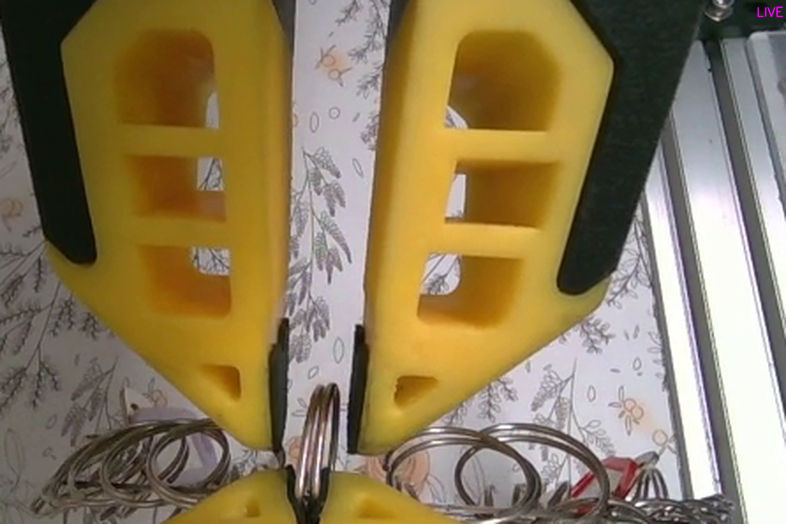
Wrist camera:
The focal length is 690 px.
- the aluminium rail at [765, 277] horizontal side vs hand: right
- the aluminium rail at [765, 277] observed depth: 0.30 meters
